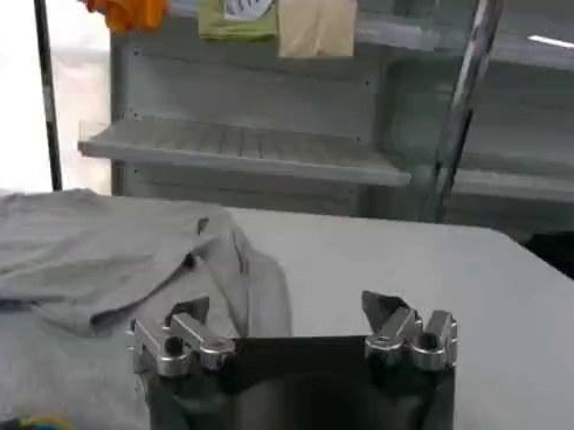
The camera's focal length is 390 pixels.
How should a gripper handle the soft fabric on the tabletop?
Pinch it gently by an edge and lift slowly so that it doesn't snag or stretch.
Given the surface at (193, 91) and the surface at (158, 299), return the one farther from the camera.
The surface at (193, 91)
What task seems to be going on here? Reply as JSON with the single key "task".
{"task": "handling or folding a garment on a table"}
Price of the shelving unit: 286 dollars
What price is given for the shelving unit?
286 dollars
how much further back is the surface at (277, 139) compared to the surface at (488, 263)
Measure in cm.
Roughly 81.4cm
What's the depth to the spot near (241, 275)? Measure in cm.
Roughly 36.3cm
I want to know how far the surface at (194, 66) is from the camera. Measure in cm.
Roughly 129.8cm
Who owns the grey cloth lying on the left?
The photo can't show who owns it.
